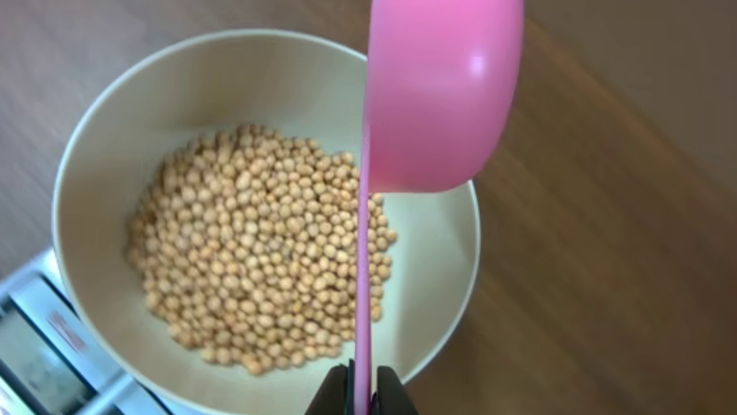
Figure out whether the scoop at 442,81 or the surface at 112,140 is nearer the camera.
That's the scoop at 442,81.
Of the surface at 511,149 and the surface at 552,388, which one is farther from the camera?
The surface at 511,149 sits farther back.
What depth would a depth sensor at the camera report for the surface at 256,138?
Depth: 24.6 centimeters.
dist the scoop at 442,81 to the surface at 570,129?
Looks like 32.5 centimeters.
camera to the surface at 560,223 longer than camera to the surface at 222,393?
Yes
How far is the surface at 552,388 to the surface at 112,140?
Just about 28.8 centimeters.
